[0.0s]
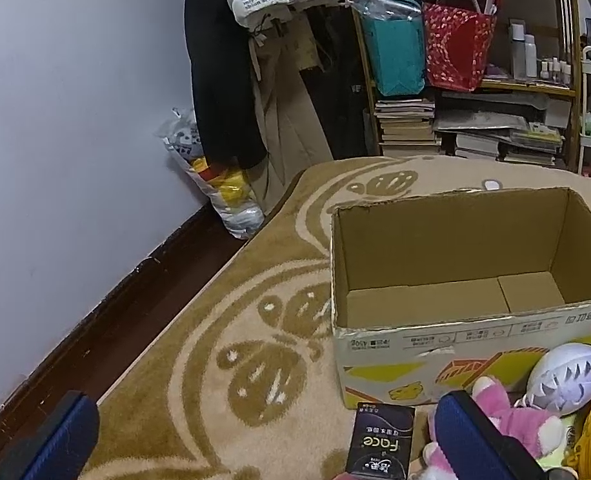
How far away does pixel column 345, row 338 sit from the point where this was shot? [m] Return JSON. {"answer_m": 0.250}
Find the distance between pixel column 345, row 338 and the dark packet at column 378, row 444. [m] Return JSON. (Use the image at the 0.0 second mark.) {"answer_m": 0.094}
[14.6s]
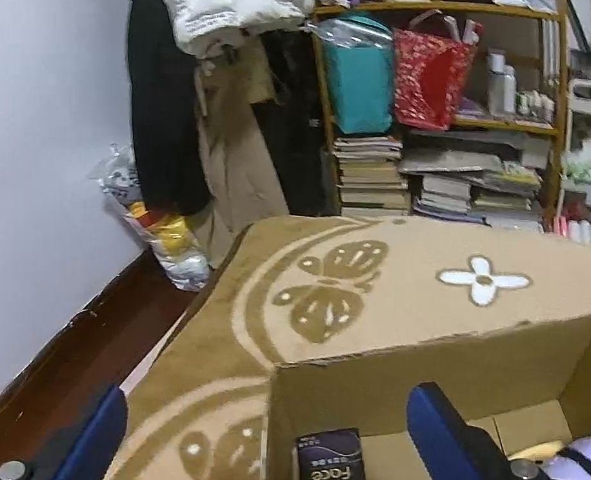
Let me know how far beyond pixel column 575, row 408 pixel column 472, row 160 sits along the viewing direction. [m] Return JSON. {"answer_m": 0.836}
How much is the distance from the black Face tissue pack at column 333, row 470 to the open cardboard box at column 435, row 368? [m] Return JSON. {"answer_m": 0.100}
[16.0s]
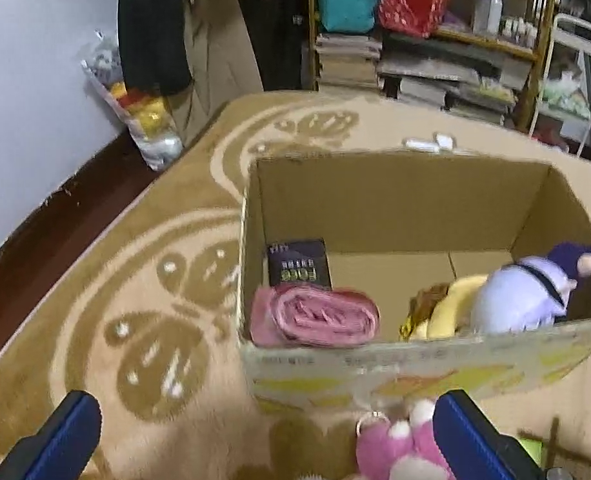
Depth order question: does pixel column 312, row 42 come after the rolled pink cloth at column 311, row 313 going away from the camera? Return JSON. {"answer": true}
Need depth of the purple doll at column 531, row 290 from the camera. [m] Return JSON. {"answer_m": 0.196}
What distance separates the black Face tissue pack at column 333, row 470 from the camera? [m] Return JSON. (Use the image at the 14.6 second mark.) {"answer_m": 0.243}
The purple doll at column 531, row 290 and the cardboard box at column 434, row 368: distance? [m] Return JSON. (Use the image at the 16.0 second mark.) {"answer_m": 0.071}
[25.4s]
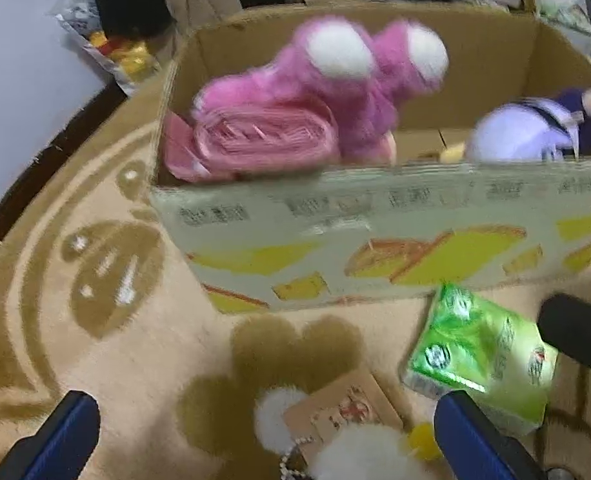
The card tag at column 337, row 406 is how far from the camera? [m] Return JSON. {"answer_m": 0.189}
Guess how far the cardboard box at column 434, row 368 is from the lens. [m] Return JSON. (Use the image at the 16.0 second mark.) {"answer_m": 0.203}
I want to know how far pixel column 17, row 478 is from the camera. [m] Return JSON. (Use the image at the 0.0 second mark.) {"answer_m": 0.055}
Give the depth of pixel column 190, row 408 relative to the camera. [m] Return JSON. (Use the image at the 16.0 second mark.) {"answer_m": 0.259}
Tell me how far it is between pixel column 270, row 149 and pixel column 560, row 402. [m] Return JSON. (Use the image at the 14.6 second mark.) {"answer_m": 1.001}
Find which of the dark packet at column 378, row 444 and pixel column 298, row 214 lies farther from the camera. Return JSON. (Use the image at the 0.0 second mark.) {"answer": "pixel column 298, row 214"}
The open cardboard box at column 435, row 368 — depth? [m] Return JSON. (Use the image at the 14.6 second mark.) {"answer_m": 0.236}
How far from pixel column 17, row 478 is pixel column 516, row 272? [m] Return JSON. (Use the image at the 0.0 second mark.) {"answer_m": 0.451}
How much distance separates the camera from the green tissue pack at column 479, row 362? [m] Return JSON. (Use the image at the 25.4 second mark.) {"answer_m": 0.169}
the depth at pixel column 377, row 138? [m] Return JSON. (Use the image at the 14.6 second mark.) {"answer_m": 1.088}
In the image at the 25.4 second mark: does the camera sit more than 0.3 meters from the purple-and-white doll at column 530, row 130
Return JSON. {"answer": false}
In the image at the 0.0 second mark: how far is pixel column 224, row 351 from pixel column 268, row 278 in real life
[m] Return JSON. {"answer_m": 0.123}
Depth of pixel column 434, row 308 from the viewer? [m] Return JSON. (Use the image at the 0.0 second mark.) {"answer_m": 0.384}
